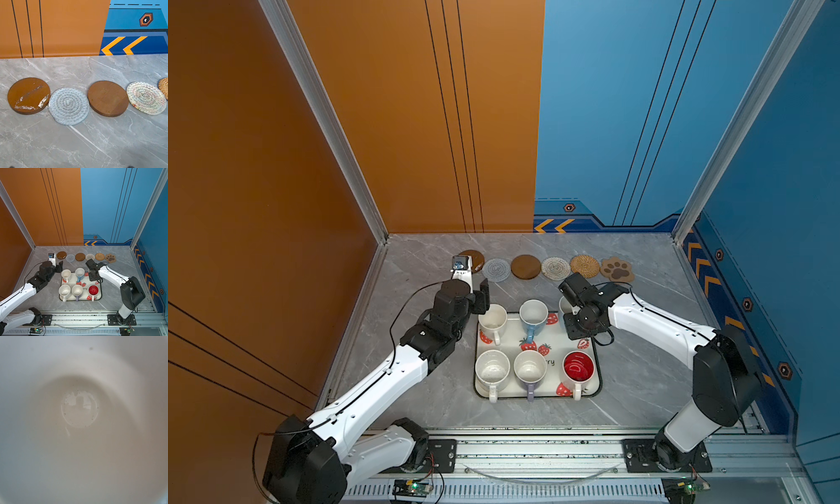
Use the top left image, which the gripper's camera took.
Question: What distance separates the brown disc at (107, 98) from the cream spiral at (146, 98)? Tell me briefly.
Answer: 109 millimetres or so.

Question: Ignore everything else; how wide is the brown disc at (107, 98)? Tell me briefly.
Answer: Probably around 109 millimetres.

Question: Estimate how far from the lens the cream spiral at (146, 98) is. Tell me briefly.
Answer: It's 443 millimetres away.

